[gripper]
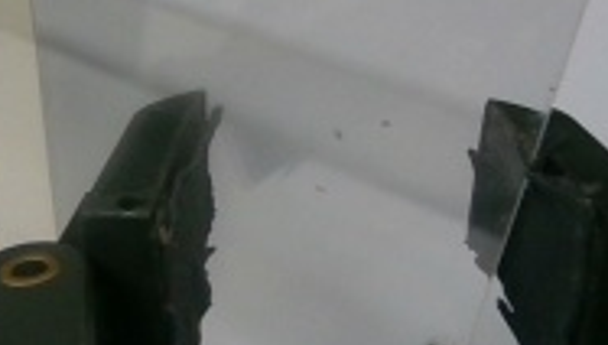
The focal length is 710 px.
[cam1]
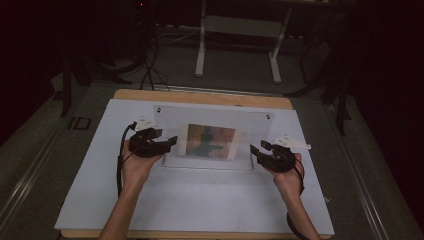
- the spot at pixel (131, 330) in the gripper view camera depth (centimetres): 8
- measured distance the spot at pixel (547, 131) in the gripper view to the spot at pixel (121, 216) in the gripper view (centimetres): 5
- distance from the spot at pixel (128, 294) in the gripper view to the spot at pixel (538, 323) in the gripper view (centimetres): 5
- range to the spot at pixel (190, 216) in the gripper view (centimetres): 9
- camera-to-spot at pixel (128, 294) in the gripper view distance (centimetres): 8
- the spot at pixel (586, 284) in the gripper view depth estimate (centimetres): 8
